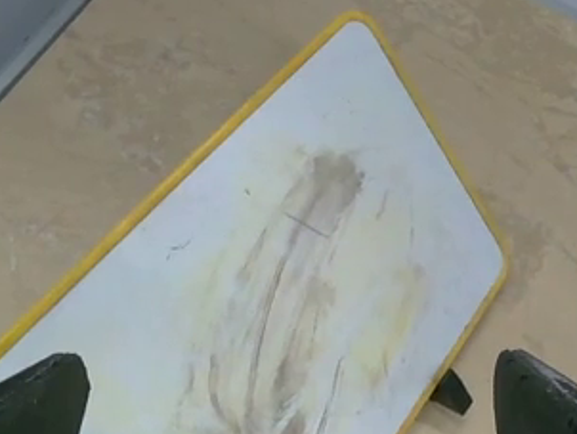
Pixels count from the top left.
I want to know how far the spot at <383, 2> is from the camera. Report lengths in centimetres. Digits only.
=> 63.4
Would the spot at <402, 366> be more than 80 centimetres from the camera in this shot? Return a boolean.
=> False
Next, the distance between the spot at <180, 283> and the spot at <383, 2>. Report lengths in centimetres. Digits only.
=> 37.2
